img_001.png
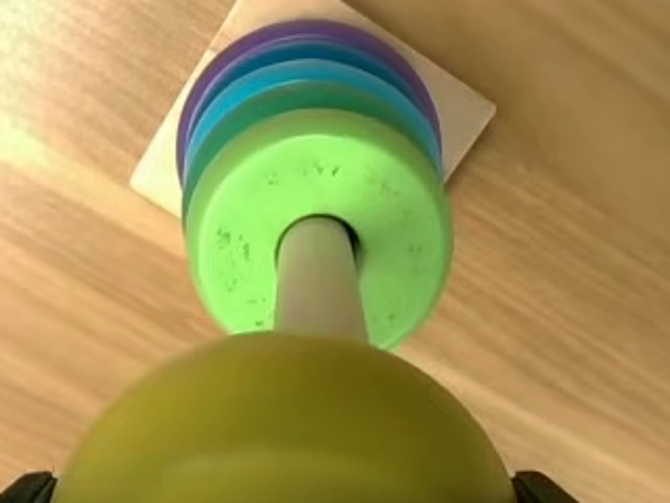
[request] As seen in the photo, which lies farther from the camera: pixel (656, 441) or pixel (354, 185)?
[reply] Pixel (656, 441).
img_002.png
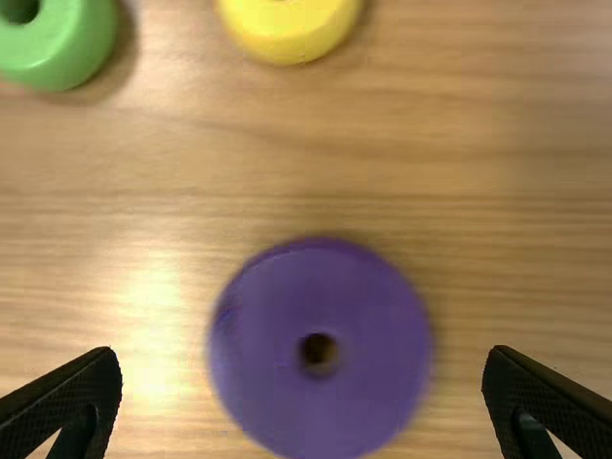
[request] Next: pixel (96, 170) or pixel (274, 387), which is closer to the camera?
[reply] Pixel (274, 387).
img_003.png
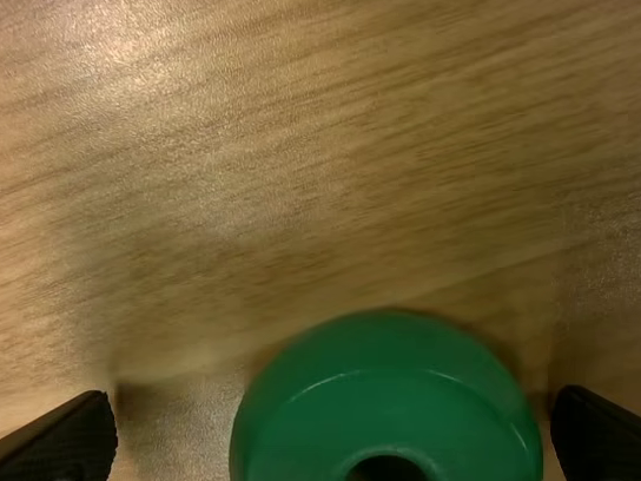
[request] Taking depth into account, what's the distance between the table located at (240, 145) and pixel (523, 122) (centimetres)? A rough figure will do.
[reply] 5 centimeters.
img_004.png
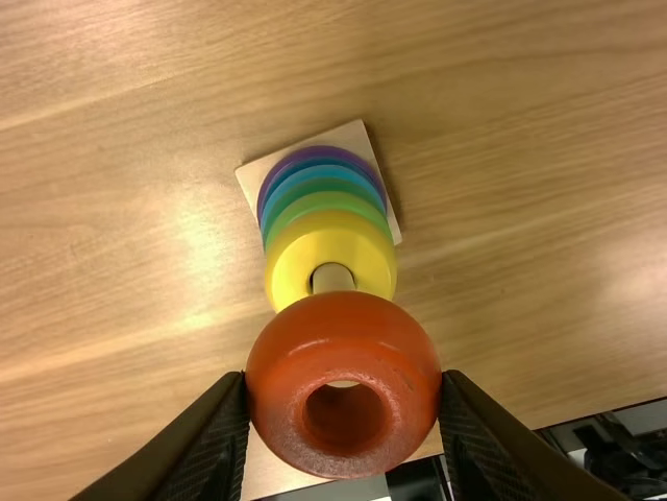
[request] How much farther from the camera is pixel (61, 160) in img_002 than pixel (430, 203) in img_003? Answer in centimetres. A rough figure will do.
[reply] 6 centimeters.
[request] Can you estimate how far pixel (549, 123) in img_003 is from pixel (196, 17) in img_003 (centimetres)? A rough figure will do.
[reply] 7 centimeters.
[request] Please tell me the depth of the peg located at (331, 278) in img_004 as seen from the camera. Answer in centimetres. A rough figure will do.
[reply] 14 centimeters.
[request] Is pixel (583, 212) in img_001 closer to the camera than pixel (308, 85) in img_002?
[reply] No.
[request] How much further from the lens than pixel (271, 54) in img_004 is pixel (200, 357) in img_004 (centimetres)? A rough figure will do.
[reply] 7 centimeters.
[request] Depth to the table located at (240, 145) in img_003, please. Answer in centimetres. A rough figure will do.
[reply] 8 centimeters.
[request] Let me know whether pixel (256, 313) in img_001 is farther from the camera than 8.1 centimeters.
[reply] Yes.
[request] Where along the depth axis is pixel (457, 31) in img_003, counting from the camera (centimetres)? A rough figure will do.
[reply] 8 centimeters.
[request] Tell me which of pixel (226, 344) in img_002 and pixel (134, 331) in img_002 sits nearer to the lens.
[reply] Pixel (226, 344) in img_002.
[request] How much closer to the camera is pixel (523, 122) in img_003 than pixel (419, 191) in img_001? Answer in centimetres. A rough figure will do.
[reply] 7 centimeters.
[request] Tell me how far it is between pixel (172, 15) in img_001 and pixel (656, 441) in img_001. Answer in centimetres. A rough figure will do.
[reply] 23 centimeters.
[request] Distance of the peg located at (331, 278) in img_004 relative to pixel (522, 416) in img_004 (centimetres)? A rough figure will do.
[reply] 29 centimeters.
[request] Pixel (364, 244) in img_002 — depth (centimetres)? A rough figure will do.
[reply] 14 centimeters.
